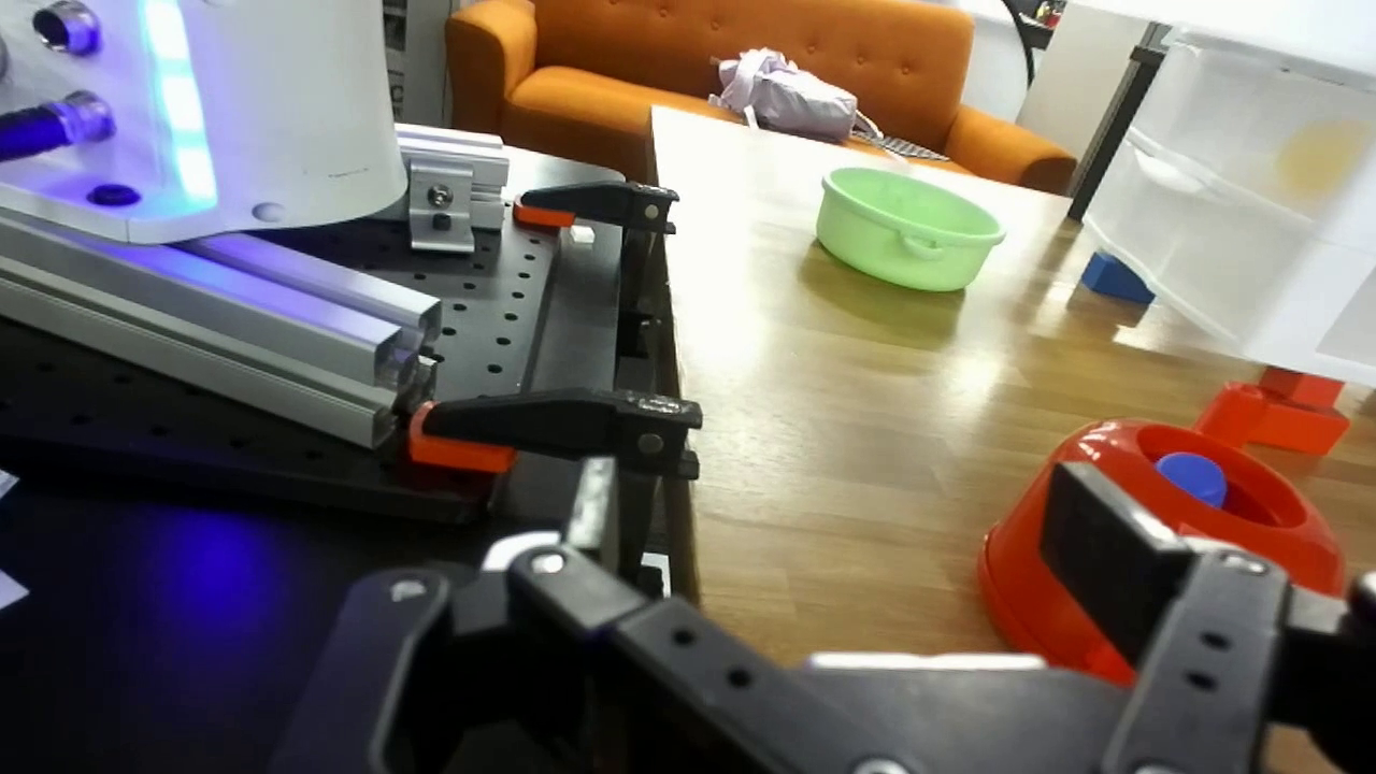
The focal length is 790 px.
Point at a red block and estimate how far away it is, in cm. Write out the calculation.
Position in the image: (1299, 428)
Opposite edges: (1266, 445), (1281, 394)
Apparent span = sqrt((1281 - 1266)^2 + (445 - 394)^2) = 53 px
Real span: about 3.5 cm
Depth = focal length * real span / apparent span = 790 * 3.5 / 53 = 52.2 cm
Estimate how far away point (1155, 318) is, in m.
0.71
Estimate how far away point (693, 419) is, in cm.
29.0
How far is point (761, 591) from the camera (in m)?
0.30
